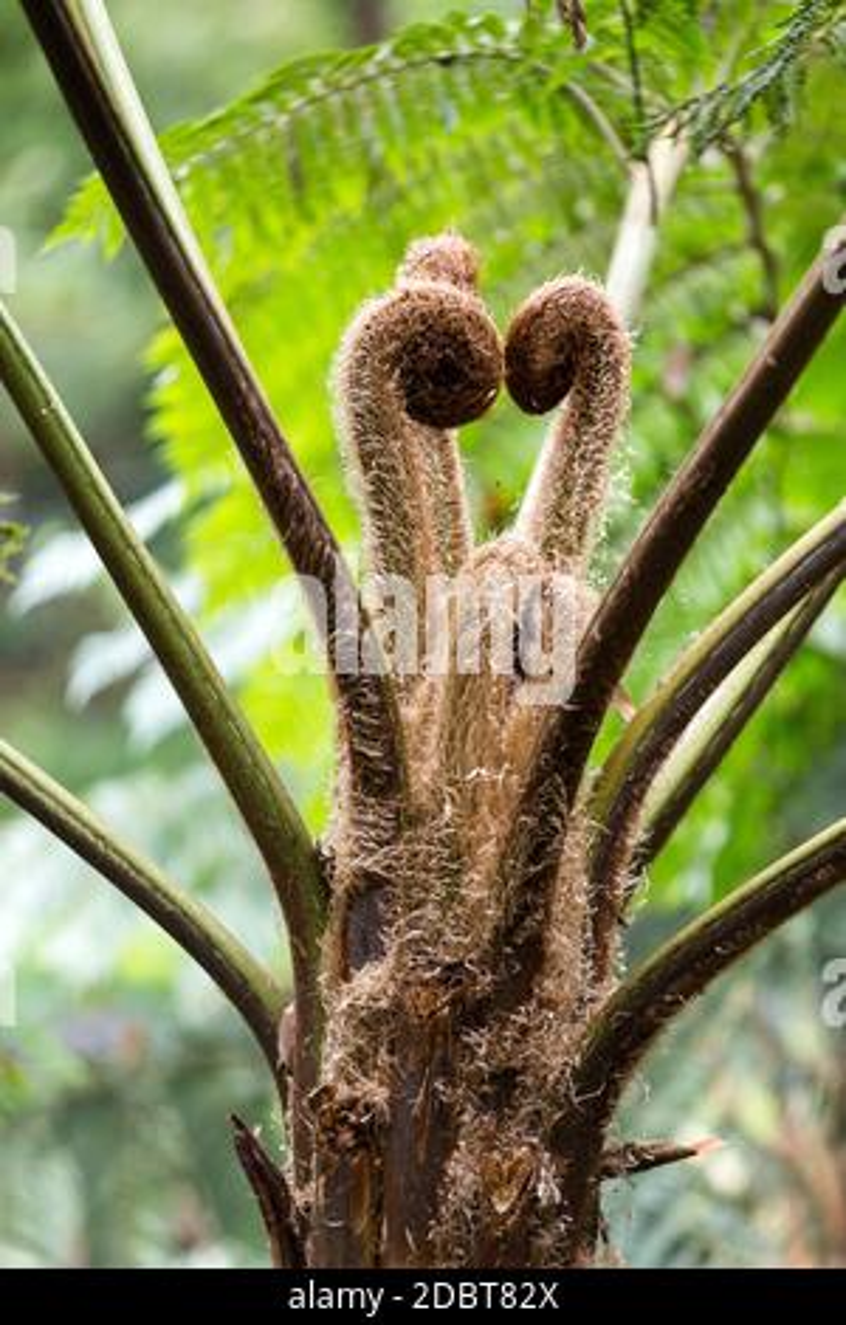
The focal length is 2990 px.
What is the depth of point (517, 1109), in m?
1.54
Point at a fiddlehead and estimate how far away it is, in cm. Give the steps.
Pixel: (418, 410)
Opposite edges: (418, 607), (435, 238)
Apparent span = √((435 - 418)² + (607 - 238)²) = 369 px
Actual span ≈ 20.0 cm
Distance from the camera = focal length · actual span / apparent span = 2990 · 20.0 / 369 = 162.1 cm
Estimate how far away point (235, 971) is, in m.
1.61
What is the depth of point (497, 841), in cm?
156.0
